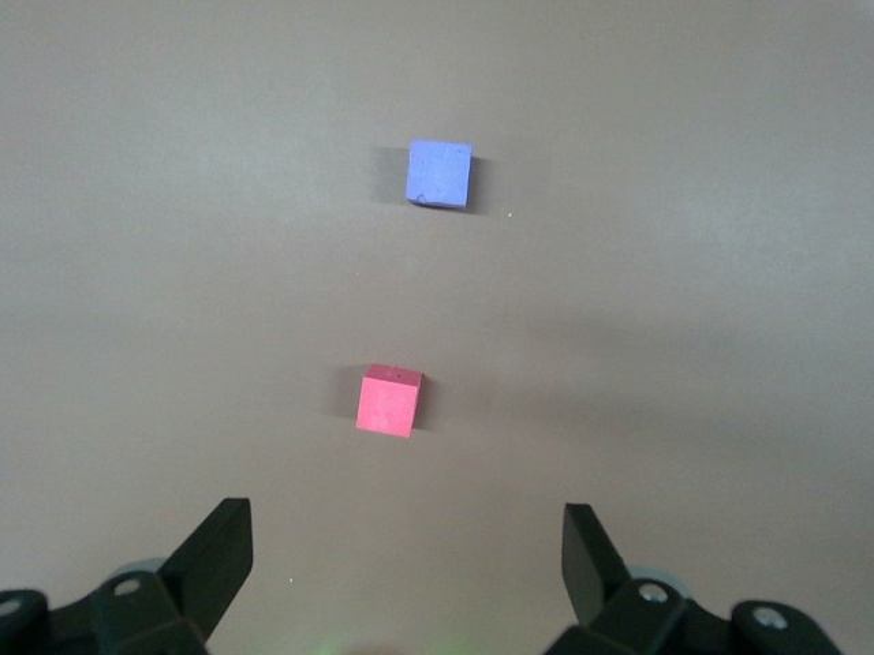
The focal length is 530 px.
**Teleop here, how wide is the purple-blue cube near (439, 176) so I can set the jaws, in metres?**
0.060 metres

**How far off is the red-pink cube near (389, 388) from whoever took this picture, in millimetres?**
I'd estimate 567 millimetres.

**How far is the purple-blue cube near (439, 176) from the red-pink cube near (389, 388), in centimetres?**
My estimate is 22.5 centimetres.

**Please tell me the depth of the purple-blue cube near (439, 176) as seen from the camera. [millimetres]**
Roughly 528 millimetres.

